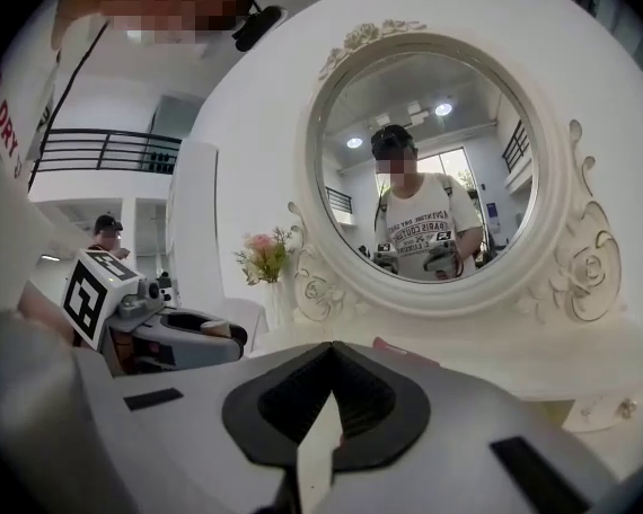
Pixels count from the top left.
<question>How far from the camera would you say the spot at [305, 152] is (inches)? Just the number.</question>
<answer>15.3</answer>
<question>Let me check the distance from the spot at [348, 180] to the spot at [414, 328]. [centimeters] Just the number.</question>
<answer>33.6</answer>
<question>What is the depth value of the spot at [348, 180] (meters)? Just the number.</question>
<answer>0.367</answer>
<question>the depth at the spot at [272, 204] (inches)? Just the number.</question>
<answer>20.7</answer>
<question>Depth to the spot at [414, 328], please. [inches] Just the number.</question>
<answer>10.3</answer>
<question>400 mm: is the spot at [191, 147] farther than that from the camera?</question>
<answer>yes</answer>
